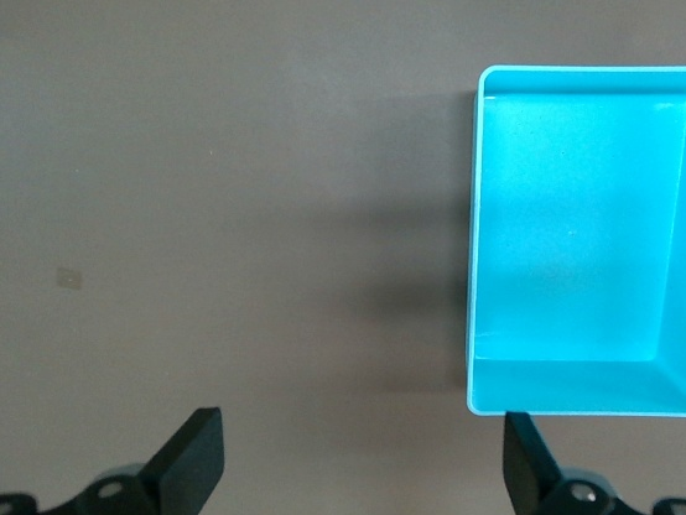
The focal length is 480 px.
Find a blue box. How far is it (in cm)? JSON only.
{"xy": [614, 173], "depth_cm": 50.8}
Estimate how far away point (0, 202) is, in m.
0.53
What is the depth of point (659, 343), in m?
0.54
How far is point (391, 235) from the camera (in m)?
0.53
